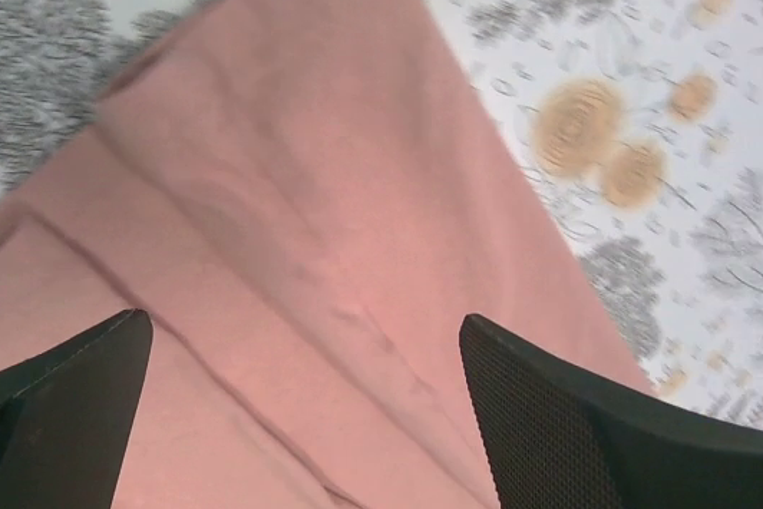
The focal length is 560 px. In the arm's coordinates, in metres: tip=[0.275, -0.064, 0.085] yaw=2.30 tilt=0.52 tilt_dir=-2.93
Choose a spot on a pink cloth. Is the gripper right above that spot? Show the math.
Pink cloth: pixel (296, 185)
Where the gripper would land: (251, 227)
Error right in the picture ≈ 0.017 m
Error up in the picture ≈ 0.014 m
Picture right, in the arm's axes = (cos(yaw), sin(yaw)) = (cos(2.30), sin(2.30)) = (-0.666, 0.746)
Picture up, in the arm's axes = (-sin(yaw), cos(yaw)) = (-0.746, -0.666)
Move = error right * picture right + error up * picture up = 0.017 * (-0.666, 0.746) + 0.014 * (-0.746, -0.666) = (-0.022, 0.003) m
Goal = tip + move = (0.275, -0.064) + (-0.022, 0.003) = (0.253, -0.061) m
Length of the move = sqrt((-0.022)^2 + 0.003^2) = 0.022 m
Lined up (within 0.02 m)? 0.022 >= 0.02, so no
